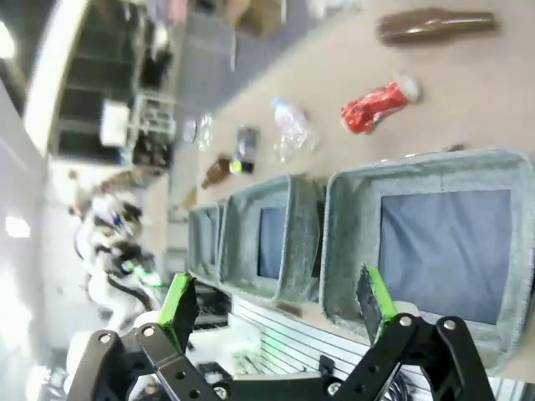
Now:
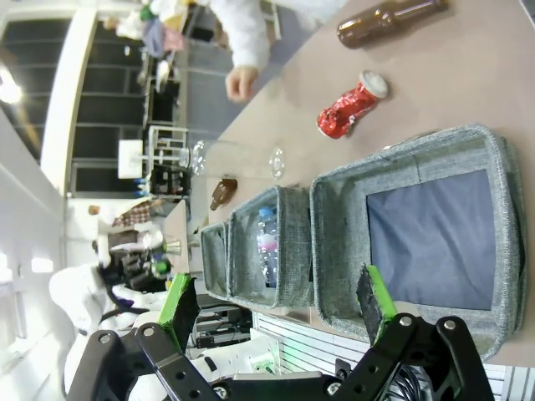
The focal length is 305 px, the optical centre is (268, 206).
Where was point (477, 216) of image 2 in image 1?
[495, 234]
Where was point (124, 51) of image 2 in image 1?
[125, 15]
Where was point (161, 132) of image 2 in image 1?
[149, 102]
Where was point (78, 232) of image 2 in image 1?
[55, 196]
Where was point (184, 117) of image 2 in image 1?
[174, 89]
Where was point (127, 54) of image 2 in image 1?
[127, 19]
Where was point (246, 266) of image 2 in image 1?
[237, 252]
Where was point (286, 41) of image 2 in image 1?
[289, 26]
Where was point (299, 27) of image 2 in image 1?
[306, 13]
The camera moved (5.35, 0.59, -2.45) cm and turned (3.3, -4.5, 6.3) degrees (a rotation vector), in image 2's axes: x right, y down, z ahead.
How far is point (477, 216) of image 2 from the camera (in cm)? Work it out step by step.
Match in image 1: (495, 234)
Lens distortion: too large to triangulate
Depth ≈ 28.5 cm
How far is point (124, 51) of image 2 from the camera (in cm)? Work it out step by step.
Match in image 1: (125, 15)
Lens distortion: too large to triangulate
Depth ≈ 523.7 cm
